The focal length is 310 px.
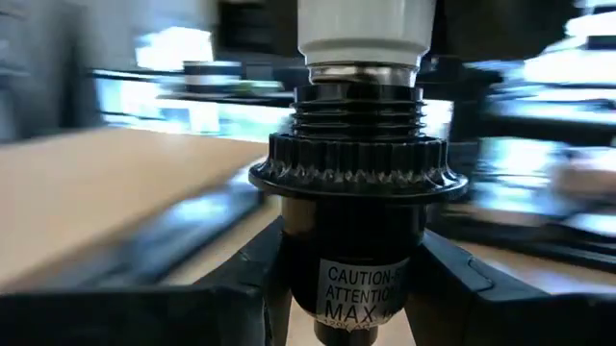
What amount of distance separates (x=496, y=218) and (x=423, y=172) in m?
0.671

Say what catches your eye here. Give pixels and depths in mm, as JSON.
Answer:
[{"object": "black socket", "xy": [356, 193], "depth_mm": 69}]

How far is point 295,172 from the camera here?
0.077 meters

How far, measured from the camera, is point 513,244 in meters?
0.565

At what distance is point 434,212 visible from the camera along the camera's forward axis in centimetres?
63.8

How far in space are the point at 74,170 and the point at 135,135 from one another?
389 millimetres

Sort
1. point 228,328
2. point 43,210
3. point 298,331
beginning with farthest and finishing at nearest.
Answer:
point 43,210 > point 298,331 > point 228,328

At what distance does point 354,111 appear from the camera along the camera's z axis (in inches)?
2.94

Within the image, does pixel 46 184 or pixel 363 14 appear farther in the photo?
pixel 46 184

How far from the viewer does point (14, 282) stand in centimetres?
38.4

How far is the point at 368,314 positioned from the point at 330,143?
4.5cm

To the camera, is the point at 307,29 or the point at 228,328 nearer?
the point at 228,328

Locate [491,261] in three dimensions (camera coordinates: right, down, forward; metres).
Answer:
(0.313, 0.148, 0.536)

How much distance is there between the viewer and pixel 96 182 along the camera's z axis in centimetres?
68.1

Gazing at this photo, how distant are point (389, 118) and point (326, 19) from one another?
0.091ft

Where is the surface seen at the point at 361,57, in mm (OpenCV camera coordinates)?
(12, -28, 74)

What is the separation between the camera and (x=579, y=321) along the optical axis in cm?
3.5

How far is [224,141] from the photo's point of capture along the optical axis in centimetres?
103.5
